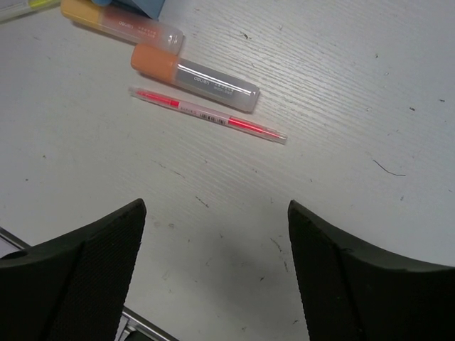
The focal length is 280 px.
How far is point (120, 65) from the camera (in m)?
0.27
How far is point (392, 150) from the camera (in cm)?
22.8
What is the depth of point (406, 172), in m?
0.23
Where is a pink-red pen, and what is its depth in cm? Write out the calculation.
Location: (218, 117)
Edge pixels: (128, 89), (285, 139)
Size in pixels = sqrt((285 - 128)^2 + (139 - 89)^2) = 165 px
Real size ≈ 15.4 cm
Distance = focal length * real size / size in pixels = 280 * 15.4 / 165 = 26.1 cm
